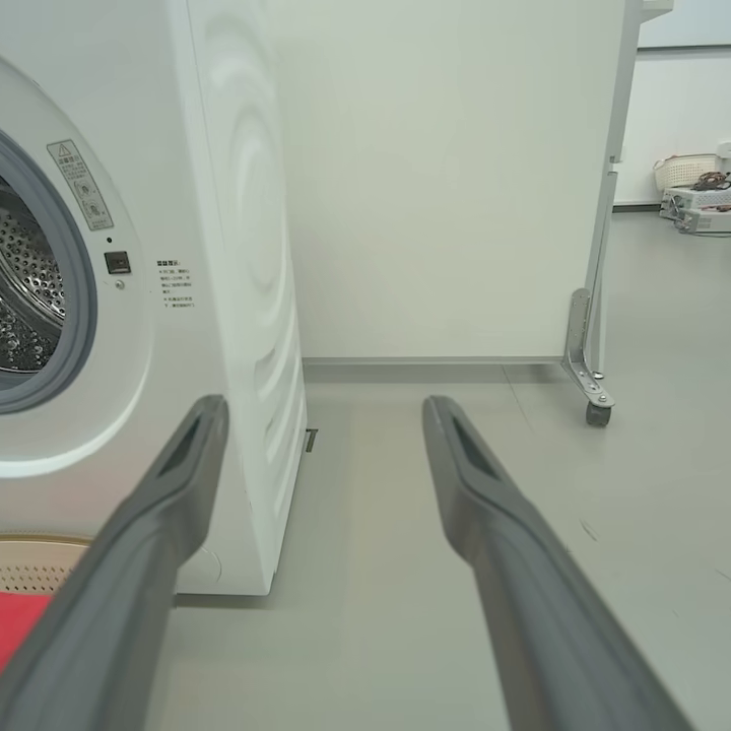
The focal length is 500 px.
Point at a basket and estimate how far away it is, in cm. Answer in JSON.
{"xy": [678, 171], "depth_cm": 310.1}
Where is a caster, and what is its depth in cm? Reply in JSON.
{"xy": [597, 412], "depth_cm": 97.1}
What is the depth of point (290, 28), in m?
0.882
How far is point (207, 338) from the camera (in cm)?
48.5
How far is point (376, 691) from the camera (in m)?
0.558
